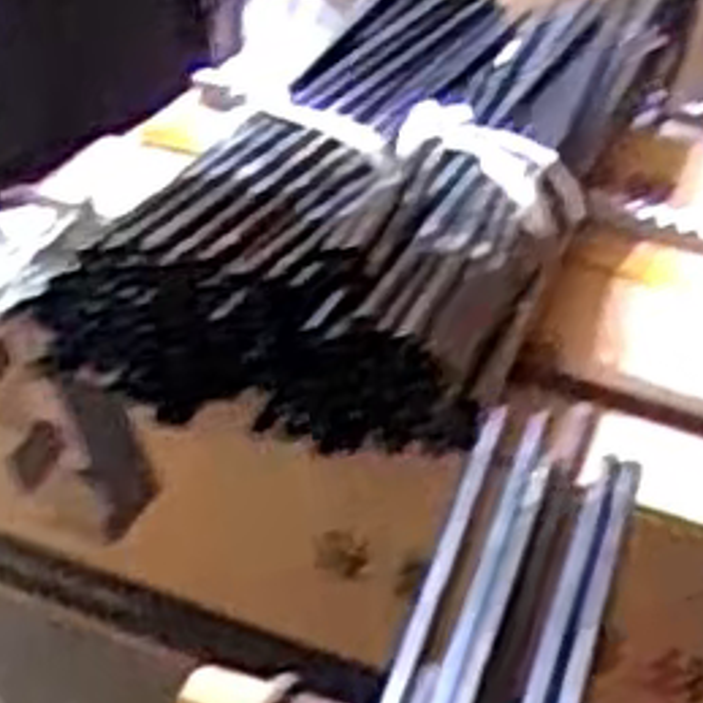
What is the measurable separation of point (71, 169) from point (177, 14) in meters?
0.75

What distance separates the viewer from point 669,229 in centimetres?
191.6

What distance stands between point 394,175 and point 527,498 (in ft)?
1.61

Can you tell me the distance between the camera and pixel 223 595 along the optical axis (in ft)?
5.74

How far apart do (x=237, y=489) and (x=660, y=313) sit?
0.50 m

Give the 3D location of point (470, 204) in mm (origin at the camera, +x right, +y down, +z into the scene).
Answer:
(118, -145, 1628)

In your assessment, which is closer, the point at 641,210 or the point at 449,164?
the point at 449,164

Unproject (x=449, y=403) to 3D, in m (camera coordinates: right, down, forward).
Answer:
(0.087, 0.045, 1.474)

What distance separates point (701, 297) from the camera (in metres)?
1.80

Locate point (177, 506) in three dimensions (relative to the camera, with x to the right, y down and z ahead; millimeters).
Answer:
(-171, 152, 1649)

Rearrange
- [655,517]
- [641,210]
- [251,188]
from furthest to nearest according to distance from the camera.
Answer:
[641,210]
[251,188]
[655,517]

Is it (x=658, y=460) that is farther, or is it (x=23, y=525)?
(x=23, y=525)

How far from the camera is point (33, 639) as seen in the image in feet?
6.19

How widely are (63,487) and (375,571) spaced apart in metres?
0.35

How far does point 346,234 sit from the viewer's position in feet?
5.07

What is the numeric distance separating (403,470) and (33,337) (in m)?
0.39

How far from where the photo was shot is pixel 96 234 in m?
1.67

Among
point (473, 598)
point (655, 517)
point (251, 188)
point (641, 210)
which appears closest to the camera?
point (473, 598)

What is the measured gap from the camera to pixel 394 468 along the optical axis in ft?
5.08

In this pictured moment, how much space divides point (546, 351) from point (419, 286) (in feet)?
0.44

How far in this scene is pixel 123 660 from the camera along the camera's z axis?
1.82 metres

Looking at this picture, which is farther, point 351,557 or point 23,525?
point 23,525

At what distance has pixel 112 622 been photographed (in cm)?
182.7
